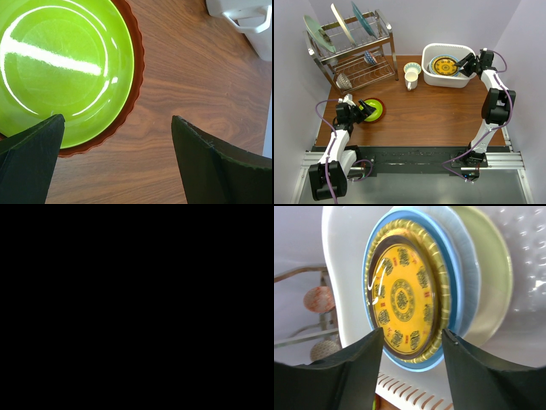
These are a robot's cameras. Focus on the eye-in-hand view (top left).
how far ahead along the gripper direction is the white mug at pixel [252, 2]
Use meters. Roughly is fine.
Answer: Something like 0.21 m.
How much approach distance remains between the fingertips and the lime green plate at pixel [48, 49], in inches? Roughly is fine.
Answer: The lime green plate at pixel [48, 49] is 2 in ahead.
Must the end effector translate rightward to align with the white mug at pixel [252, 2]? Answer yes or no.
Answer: Yes
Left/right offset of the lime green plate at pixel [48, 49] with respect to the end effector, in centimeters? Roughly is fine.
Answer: 6 cm left.
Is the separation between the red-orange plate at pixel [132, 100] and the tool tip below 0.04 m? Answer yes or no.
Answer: No
